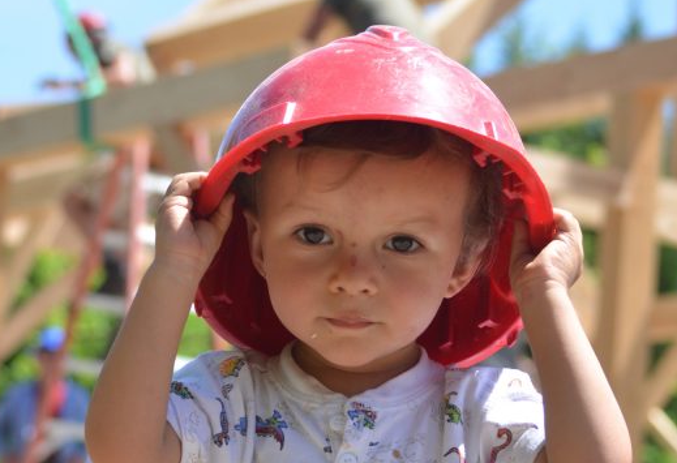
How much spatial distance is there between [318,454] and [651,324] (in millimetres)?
5516

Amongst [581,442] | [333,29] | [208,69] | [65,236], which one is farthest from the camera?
[65,236]

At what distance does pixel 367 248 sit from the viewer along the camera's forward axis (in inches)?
69.7

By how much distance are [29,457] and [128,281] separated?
97 cm

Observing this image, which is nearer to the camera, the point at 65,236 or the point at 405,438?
the point at 405,438

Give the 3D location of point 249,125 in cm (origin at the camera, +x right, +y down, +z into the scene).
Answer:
(-11, -13, 177)

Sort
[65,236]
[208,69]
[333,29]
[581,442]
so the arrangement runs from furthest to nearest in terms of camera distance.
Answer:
[65,236] > [333,29] > [208,69] > [581,442]

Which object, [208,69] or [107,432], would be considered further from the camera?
[208,69]

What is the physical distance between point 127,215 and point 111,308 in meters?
0.59

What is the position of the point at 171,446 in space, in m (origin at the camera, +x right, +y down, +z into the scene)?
(-0.20, 0.26, 1.75)

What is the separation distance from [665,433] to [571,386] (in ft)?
20.8

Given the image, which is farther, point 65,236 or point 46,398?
point 65,236

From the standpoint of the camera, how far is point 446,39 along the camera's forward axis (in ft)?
18.4

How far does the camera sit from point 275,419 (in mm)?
1833

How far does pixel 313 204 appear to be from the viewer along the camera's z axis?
5.82 feet

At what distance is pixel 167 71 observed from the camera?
738 cm

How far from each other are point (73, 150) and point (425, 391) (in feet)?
14.5

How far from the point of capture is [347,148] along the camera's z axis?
1.77 m

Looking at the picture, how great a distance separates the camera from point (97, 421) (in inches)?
67.4

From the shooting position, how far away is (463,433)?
181 cm

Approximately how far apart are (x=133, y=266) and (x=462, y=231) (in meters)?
4.16

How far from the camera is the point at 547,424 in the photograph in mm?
1708

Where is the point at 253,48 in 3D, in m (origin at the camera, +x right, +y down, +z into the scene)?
(-0.43, -0.92, 7.17)
